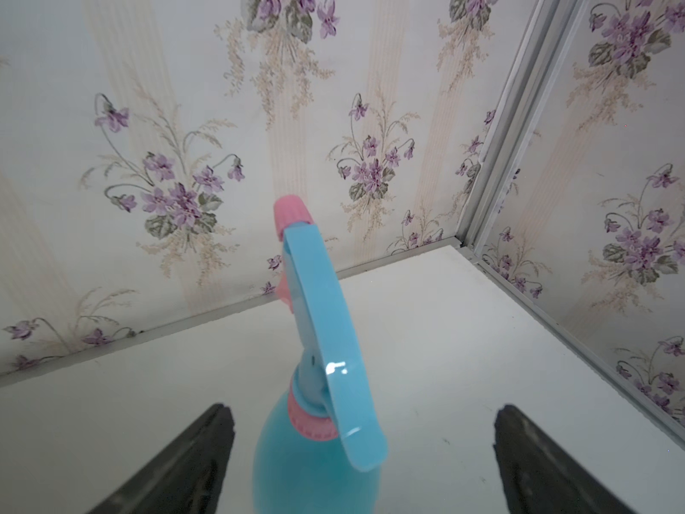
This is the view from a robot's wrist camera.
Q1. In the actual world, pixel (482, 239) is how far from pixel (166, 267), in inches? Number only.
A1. 19.2

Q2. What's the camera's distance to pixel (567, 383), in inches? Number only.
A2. 11.8

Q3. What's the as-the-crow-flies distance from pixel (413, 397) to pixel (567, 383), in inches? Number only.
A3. 6.9

